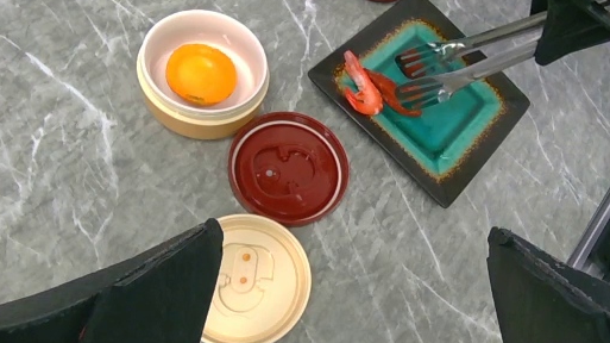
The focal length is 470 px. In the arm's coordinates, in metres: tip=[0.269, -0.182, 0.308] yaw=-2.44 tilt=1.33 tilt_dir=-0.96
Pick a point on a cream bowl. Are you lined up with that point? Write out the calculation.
Cream bowl: pixel (202, 112)
Where the gripper would land if lowered straight down: (254, 333)
Offset right in the picture ≈ -0.070 m
Offset up in the picture ≈ 0.174 m
Picture right, in the arm's axes = (cos(yaw), sin(yaw)) = (cos(-2.44), sin(-2.44)) = (-0.764, -0.645)
Picture up, in the arm's axes = (-sin(yaw), cos(yaw)) = (0.645, -0.764)
Move = offset right · picture right + offset up · picture up = -0.070 · (-0.764, -0.645) + 0.174 · (0.645, -0.764) = (0.166, -0.088) m
New position = tip + move = (0.269, -0.182) + (0.166, -0.088) = (0.435, -0.270) m
Length of the move = √(0.166² + (-0.088)²) = 0.188 m
Lined up (within 0.02 m)? 0.188 ≥ 0.02, so no
